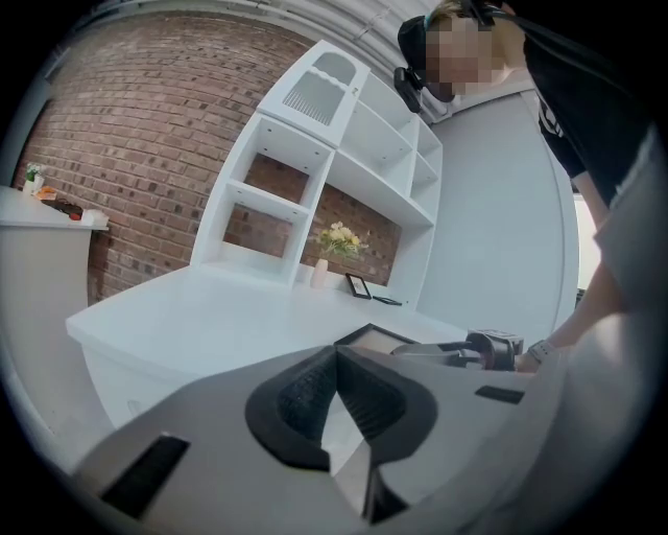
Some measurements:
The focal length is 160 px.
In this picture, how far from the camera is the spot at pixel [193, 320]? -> 14.7 cm
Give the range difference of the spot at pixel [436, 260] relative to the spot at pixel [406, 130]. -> 31.6 cm
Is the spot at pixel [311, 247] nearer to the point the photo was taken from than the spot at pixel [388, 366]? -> no
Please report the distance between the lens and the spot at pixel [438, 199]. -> 79.6 cm
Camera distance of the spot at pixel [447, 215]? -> 101.8 cm
